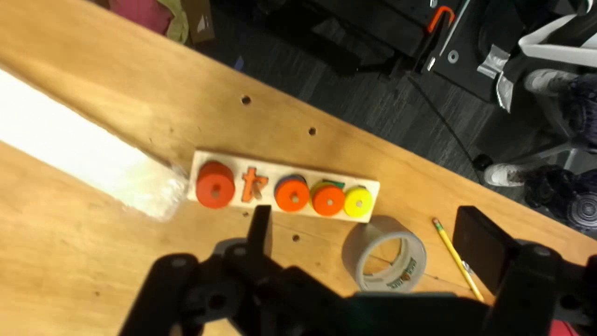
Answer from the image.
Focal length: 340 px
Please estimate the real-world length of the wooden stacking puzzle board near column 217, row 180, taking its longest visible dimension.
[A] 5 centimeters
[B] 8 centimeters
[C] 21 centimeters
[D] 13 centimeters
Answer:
C
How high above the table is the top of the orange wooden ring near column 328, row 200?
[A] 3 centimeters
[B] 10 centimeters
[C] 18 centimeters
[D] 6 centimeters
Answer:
A
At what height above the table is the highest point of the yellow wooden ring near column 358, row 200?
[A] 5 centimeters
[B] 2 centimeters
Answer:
B
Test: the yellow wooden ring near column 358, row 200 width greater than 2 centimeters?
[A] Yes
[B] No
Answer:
A
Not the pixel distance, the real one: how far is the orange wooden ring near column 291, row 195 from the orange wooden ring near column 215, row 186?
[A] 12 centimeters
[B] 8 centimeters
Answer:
B
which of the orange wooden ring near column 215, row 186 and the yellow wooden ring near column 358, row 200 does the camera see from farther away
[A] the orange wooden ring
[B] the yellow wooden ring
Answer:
B
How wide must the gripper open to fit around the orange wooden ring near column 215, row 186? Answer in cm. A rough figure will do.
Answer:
3 centimeters
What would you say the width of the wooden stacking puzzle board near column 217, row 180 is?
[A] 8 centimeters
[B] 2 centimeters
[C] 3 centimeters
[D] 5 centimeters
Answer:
D
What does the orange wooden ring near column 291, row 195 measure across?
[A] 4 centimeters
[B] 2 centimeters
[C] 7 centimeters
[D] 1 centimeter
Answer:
A
